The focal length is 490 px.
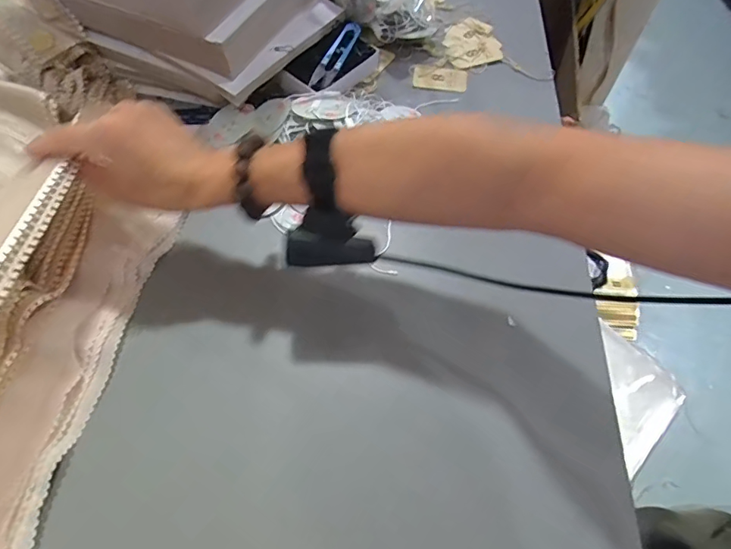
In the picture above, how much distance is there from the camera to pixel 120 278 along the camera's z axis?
435 millimetres

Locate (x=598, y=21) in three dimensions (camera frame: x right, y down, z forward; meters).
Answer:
(0.505, -0.548, 1.070)

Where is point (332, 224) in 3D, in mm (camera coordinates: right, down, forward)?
(-24, -37, 365)

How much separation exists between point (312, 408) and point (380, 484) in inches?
3.22

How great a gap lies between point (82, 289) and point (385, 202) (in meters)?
0.276

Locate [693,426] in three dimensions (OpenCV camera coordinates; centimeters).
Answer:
(70.1, 32.5, 108.0)

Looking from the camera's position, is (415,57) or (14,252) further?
(415,57)

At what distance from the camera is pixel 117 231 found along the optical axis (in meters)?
0.447

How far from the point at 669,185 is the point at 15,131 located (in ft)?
1.852

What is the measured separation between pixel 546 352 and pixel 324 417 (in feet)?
0.641

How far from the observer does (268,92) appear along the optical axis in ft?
1.909

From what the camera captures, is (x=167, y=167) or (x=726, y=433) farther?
(x=726, y=433)

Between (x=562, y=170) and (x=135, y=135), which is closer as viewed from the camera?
(x=562, y=170)

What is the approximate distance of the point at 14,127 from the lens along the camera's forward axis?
19.14 inches

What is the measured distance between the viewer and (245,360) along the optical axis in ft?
1.374

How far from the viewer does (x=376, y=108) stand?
54.7 cm

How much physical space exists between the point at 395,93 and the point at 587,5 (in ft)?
2.351

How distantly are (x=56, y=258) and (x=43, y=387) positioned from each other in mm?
116

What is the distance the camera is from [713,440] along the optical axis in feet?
3.499

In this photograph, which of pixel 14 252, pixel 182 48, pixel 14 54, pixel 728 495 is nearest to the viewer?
pixel 14 252

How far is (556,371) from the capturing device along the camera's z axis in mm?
415

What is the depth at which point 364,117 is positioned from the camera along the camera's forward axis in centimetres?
51.2

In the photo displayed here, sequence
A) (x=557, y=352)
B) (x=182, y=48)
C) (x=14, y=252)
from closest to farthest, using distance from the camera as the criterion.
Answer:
(x=14, y=252) → (x=557, y=352) → (x=182, y=48)
